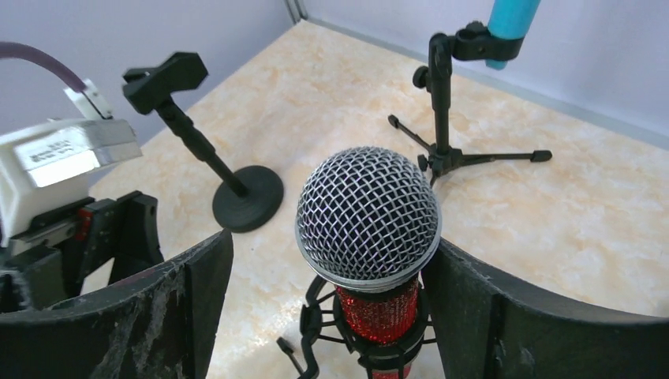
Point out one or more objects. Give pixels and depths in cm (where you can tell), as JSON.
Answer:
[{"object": "empty clip", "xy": [166, 79], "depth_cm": 33.1}, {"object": "glittery red microphone", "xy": [379, 303]}]

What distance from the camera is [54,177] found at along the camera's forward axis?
0.539 feet

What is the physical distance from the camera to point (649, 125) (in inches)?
16.16

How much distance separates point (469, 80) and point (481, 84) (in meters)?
0.02

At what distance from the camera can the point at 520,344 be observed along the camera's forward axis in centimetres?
7.0

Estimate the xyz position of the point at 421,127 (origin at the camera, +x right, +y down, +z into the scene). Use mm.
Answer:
(126, -93, 493)

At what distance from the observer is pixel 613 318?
0.192 feet

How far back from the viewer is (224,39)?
717 mm

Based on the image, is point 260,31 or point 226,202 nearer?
point 226,202

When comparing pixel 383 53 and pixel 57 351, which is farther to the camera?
pixel 383 53

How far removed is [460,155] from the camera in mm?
408

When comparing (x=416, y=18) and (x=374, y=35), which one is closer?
(x=416, y=18)

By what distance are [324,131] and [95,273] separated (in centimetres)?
40.7

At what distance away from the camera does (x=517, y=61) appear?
482 mm

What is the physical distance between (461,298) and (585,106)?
482 mm

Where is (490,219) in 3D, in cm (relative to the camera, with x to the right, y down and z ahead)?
(17.9, 3.2, 39.0)

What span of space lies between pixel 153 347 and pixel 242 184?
0.41m

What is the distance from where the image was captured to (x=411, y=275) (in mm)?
110
